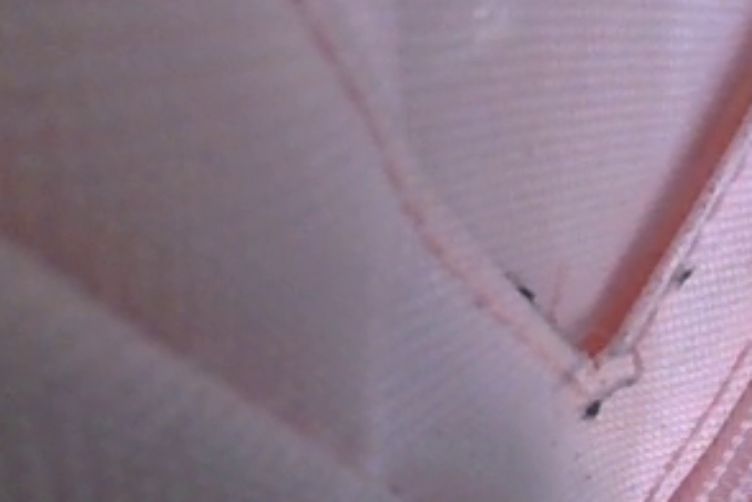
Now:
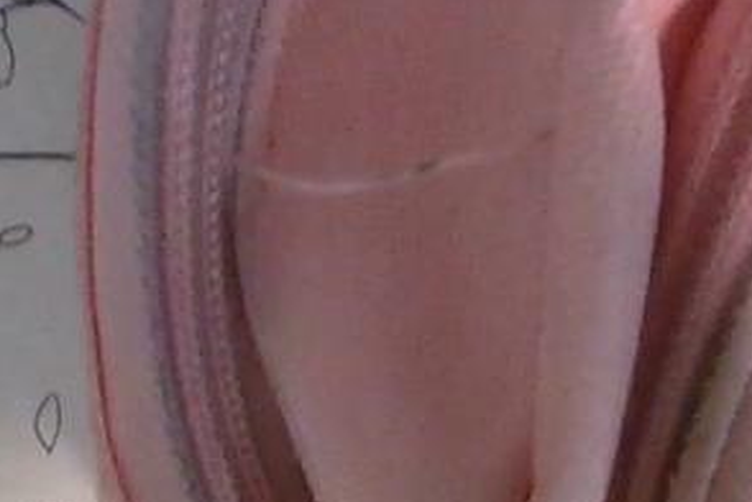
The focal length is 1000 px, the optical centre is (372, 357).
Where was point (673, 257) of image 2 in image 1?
moved
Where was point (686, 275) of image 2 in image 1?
moved
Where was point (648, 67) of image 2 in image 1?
moved
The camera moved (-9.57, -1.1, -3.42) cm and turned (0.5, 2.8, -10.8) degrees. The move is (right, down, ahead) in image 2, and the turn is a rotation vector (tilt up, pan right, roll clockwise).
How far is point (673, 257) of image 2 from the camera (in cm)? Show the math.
Same point in image 1: it moved, so can't triangulate
Depth: about 7.8 cm
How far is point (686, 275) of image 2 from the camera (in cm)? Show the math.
Same point in image 1: it moved, so can't triangulate
Depth: about 7.8 cm
